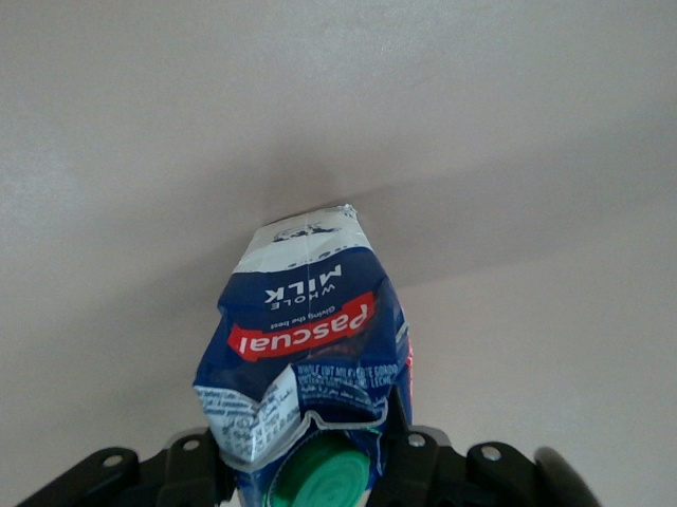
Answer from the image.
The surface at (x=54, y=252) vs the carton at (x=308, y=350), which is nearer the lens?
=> The carton at (x=308, y=350).
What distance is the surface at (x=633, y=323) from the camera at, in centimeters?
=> 33.3 cm.
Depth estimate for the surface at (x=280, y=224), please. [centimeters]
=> 28.3 cm.
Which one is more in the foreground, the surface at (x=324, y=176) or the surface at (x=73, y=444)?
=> The surface at (x=324, y=176).
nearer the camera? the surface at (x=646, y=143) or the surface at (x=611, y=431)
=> The surface at (x=646, y=143).
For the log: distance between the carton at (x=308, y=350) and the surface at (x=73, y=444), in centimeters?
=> 36.1 cm.
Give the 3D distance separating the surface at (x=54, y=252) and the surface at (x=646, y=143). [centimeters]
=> 43.1 cm.
